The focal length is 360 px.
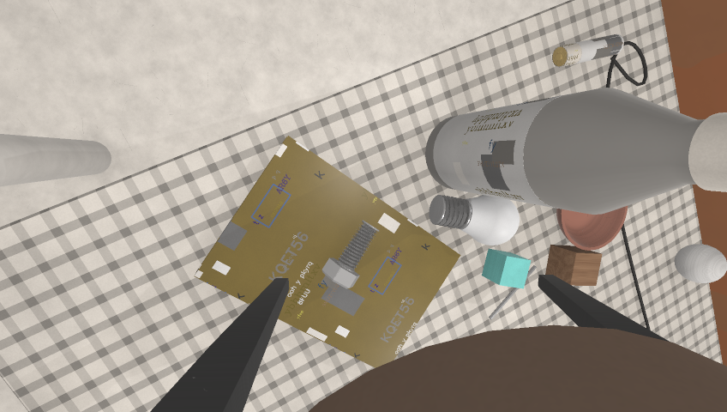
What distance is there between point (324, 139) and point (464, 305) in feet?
0.67

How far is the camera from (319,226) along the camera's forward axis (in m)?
0.28

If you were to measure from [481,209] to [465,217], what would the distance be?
0.047 feet

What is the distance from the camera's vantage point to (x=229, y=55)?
1035mm

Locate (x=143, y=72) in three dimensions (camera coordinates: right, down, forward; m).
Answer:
(-0.597, -0.362, 0.983)

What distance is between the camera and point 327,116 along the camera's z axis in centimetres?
28.6

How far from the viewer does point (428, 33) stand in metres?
1.19

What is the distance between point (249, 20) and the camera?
103.8 cm

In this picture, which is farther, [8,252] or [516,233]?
[516,233]

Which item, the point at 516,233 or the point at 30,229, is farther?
the point at 516,233

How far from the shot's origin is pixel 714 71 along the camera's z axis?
0.64 m

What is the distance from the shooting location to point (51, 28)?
3.000 ft

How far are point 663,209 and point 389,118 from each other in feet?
1.10

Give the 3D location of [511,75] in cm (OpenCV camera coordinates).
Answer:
(13.3, -11.8, 32.7)

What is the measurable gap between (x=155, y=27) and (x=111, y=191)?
0.95 metres

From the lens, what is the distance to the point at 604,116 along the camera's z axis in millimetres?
166

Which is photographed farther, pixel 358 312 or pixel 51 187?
pixel 51 187

